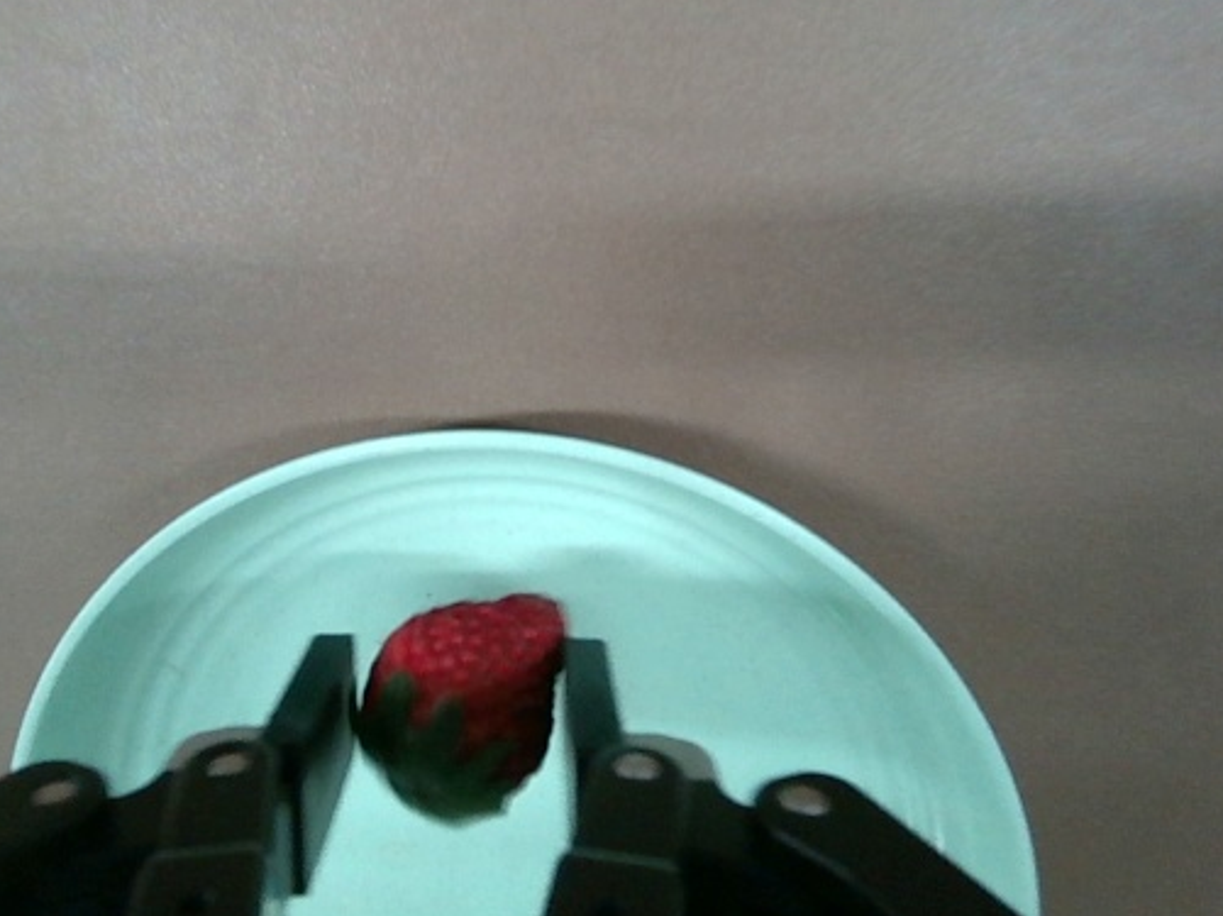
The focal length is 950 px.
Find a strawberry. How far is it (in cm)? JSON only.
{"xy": [462, 687], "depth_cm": 13.9}
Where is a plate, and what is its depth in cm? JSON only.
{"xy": [760, 650], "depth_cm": 18.5}
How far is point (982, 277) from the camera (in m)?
0.174
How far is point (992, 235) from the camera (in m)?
0.172
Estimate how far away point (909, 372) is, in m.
0.178
